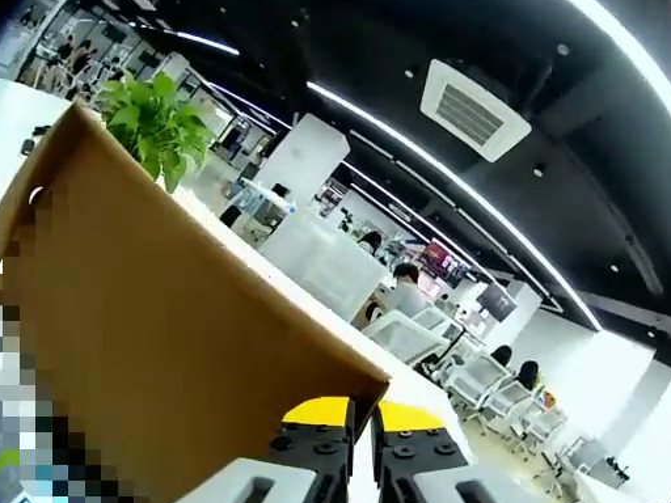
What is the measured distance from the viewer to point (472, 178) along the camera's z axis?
129.38 inches

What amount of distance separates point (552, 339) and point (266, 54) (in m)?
7.272

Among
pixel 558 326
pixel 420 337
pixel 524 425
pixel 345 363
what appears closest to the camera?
pixel 345 363

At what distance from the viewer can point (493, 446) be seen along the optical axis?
2.414m

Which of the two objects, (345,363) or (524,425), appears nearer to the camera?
(345,363)

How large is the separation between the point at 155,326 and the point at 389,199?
16.375 feet

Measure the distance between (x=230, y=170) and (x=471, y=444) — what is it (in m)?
5.582

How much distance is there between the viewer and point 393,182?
16.079 feet

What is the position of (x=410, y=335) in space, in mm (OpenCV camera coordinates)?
(320, 359, 1106)

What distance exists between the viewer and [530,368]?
252.2 cm

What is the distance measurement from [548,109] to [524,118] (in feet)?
0.767

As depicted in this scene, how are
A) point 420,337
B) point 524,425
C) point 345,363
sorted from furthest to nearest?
point 524,425, point 420,337, point 345,363

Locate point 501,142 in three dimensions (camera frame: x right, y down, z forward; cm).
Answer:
(147.0, -102.6, 202.7)

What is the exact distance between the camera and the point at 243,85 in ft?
14.362

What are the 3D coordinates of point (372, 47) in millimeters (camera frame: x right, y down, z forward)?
(328, -2038, 2170)

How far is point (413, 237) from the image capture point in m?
4.793

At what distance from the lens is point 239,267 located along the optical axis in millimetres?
120

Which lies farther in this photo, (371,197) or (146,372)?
(371,197)

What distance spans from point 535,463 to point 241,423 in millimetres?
4903

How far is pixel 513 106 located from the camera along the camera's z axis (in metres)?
1.638

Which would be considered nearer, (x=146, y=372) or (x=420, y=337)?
(x=146, y=372)

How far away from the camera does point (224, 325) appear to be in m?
0.116

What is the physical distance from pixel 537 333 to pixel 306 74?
6415 millimetres
